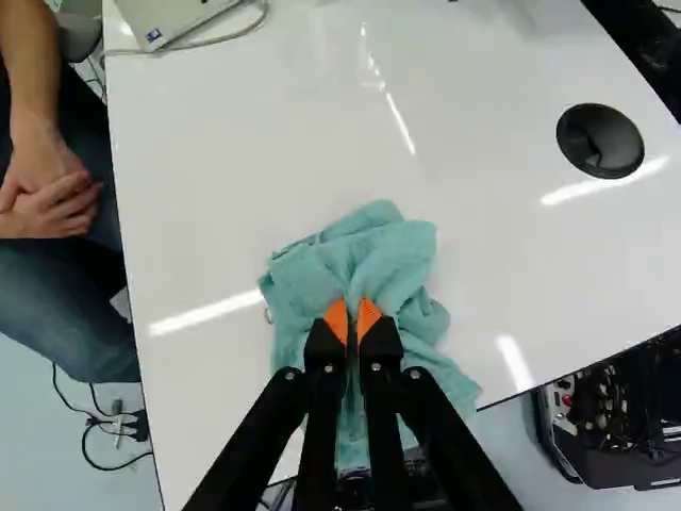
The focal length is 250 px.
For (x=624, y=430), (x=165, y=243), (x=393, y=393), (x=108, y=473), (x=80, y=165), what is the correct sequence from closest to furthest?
(x=393, y=393) → (x=165, y=243) → (x=80, y=165) → (x=624, y=430) → (x=108, y=473)

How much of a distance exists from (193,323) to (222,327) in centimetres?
3.0

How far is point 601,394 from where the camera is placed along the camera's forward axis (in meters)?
0.71

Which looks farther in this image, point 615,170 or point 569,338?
point 615,170

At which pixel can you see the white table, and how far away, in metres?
[214,192], 0.268 metres

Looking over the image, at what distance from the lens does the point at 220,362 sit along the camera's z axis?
9.04 inches

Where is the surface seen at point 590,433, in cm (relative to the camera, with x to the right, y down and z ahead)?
(68.9, 48.6, 70.6)

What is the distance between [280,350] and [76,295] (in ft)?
1.82

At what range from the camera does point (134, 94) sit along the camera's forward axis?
305mm

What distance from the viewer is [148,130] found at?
291 millimetres

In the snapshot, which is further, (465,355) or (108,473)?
(108,473)

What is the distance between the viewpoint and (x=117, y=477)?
2.962 ft

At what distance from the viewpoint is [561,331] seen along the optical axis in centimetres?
21.8

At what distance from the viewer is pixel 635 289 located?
221mm

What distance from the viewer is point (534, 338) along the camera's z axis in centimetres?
21.8

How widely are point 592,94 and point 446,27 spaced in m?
0.18

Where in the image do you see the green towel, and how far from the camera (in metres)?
(366,250), 0.208 metres

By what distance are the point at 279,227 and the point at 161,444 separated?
220 millimetres

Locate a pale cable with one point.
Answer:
[220, 39]

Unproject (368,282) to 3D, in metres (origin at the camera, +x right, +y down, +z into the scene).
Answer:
(0.014, 0.014, 0.197)
